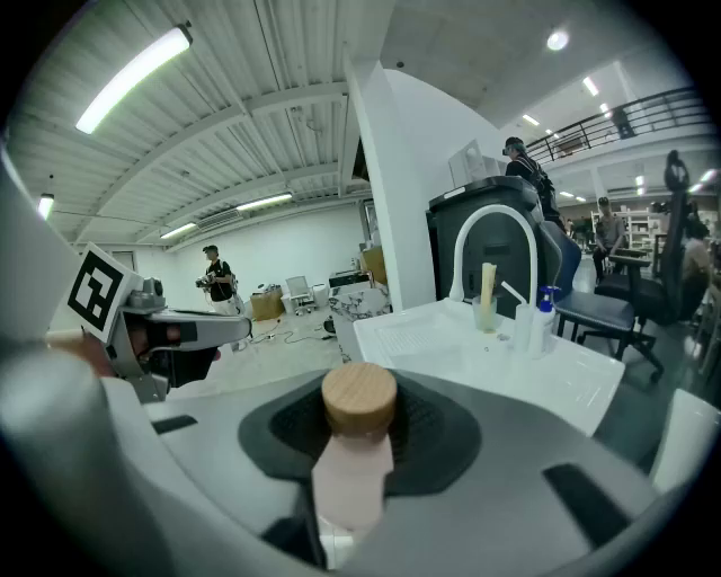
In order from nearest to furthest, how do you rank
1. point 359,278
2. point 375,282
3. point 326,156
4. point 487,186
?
point 487,186 < point 375,282 < point 359,278 < point 326,156

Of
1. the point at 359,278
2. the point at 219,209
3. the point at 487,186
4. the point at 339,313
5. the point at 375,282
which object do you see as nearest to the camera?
the point at 487,186

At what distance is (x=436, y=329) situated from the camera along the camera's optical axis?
57.1 cm

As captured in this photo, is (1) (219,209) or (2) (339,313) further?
(1) (219,209)

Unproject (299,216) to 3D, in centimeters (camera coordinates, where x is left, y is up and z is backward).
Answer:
(151.2, 158.7, -378.9)

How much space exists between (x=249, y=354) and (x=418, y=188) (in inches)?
109.11

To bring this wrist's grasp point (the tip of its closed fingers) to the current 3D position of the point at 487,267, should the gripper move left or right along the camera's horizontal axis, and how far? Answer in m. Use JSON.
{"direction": "right", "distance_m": 0.387}

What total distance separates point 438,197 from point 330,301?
0.954 meters

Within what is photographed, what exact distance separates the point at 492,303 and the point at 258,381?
2.088 meters

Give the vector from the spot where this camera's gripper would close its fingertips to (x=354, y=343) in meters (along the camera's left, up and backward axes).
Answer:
(0.056, -0.417, -1.186)

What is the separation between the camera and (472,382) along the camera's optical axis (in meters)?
0.312

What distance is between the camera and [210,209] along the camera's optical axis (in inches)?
108.75

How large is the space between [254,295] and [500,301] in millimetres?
4097

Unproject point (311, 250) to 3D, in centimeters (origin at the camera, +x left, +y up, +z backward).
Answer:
(120.3, 77.1, -390.3)

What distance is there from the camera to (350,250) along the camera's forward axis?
157.45 inches

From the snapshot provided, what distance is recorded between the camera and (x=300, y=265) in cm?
391.0

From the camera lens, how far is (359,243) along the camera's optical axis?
13.152 ft

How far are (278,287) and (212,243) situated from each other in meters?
2.240

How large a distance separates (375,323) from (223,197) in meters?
3.542

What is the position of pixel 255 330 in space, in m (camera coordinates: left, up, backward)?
(2.091, -0.927, -2.947)

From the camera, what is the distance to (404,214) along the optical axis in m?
0.913

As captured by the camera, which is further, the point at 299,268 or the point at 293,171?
the point at 299,268

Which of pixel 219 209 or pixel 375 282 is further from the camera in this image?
pixel 219 209

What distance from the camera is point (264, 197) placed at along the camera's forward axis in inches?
109.38

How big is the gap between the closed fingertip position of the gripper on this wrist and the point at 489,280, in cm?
52.0

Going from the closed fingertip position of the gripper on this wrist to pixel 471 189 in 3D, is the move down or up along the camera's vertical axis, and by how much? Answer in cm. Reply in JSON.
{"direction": "up", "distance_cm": 46.3}

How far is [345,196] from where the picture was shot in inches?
143.63
